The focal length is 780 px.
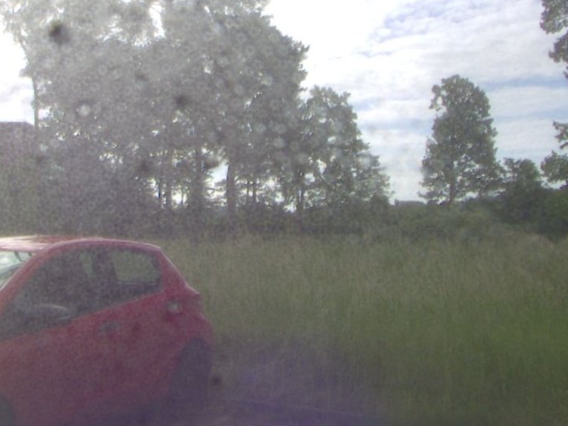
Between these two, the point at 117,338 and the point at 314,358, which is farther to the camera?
the point at 314,358

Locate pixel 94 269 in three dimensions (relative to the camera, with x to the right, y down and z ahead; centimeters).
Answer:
(-140, 40, 566)

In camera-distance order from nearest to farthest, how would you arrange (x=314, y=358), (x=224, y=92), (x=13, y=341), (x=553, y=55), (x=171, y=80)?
1. (x=13, y=341)
2. (x=314, y=358)
3. (x=553, y=55)
4. (x=171, y=80)
5. (x=224, y=92)

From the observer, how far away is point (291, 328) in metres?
7.93

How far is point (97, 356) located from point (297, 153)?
46466mm

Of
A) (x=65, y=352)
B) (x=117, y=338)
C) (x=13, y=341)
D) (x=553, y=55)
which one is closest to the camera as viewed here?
(x=13, y=341)

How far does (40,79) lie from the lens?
49.5 metres

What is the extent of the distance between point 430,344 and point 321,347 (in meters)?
1.12

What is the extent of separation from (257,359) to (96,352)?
3.05 meters

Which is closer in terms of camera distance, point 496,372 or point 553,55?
point 496,372

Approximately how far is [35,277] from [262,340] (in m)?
3.56

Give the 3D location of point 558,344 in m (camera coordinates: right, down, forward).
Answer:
(2.25, 1.07, 7.07)

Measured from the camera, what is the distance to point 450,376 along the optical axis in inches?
262

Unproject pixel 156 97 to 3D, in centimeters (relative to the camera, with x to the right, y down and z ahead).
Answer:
(-914, -787, 5528)

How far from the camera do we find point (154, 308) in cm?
603

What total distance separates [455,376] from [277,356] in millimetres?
2113

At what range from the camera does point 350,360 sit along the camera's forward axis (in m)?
7.30

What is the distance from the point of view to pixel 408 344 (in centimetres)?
721

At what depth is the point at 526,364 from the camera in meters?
6.82

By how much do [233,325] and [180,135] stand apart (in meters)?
54.4

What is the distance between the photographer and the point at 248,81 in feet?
182

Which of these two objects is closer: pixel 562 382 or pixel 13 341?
pixel 13 341

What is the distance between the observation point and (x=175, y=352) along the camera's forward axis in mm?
6238
